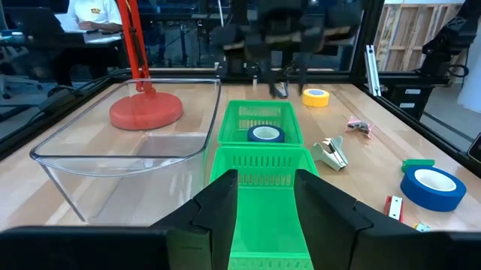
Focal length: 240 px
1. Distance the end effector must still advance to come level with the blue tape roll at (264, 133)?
Approximately 0.287 m.
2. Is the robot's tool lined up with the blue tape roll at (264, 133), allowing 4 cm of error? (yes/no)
No.
